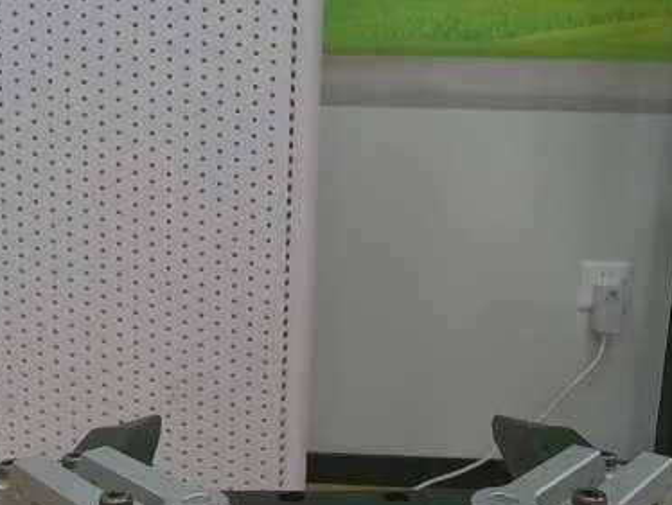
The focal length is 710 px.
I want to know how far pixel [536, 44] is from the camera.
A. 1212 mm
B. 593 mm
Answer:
A.
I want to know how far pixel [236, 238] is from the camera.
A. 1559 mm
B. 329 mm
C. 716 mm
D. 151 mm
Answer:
C.
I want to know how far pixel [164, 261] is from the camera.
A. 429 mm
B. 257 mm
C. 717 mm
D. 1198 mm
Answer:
C.
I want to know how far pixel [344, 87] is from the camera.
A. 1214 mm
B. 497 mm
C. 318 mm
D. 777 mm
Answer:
A.
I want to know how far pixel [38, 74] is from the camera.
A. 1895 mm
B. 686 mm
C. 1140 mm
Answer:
B.
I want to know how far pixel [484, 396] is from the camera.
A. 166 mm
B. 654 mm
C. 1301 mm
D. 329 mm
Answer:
C.
